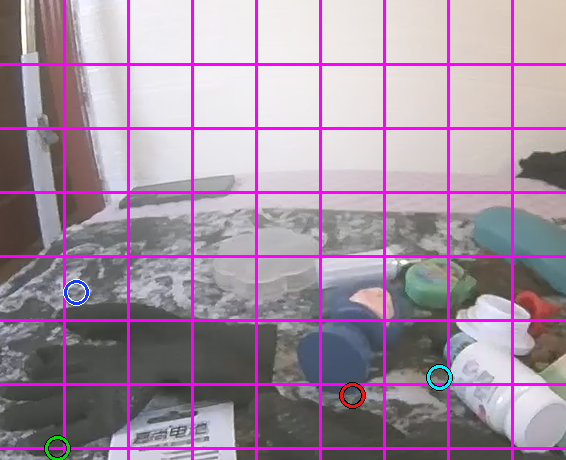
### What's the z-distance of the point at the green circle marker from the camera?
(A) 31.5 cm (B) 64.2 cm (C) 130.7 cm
A

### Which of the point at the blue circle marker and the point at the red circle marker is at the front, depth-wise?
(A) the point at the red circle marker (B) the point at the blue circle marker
A

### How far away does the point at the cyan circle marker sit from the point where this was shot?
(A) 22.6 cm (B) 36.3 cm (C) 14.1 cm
B

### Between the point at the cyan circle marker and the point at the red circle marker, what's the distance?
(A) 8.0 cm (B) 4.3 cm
A

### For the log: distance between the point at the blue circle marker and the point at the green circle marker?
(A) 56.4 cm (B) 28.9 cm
B

